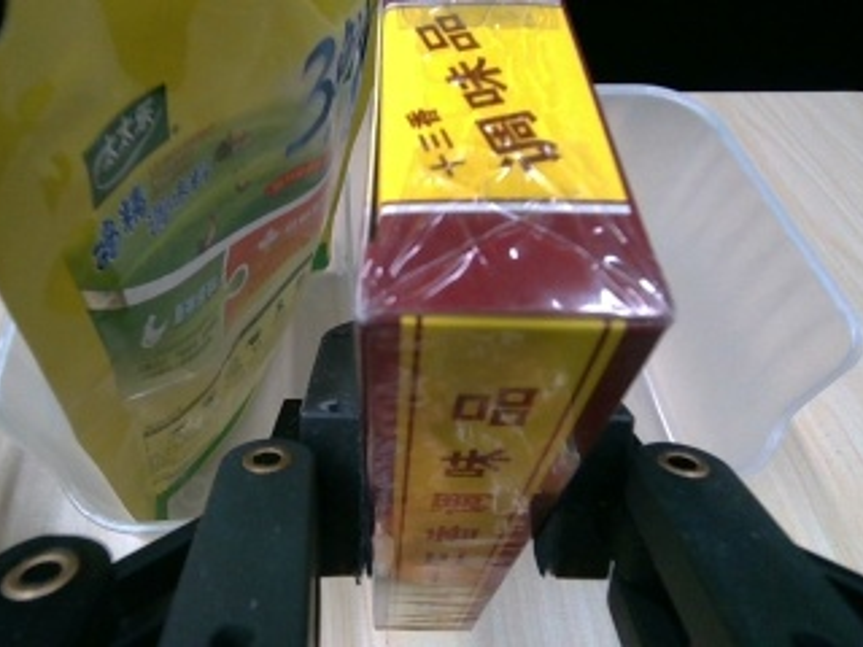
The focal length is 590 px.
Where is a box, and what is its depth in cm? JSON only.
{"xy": [500, 335], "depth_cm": 4.7}
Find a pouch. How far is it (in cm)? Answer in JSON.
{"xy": [176, 230], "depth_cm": 10.1}
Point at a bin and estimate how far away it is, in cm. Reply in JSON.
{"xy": [756, 295], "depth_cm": 20.4}
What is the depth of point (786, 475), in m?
0.239
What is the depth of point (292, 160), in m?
0.126
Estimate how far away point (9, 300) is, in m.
0.070
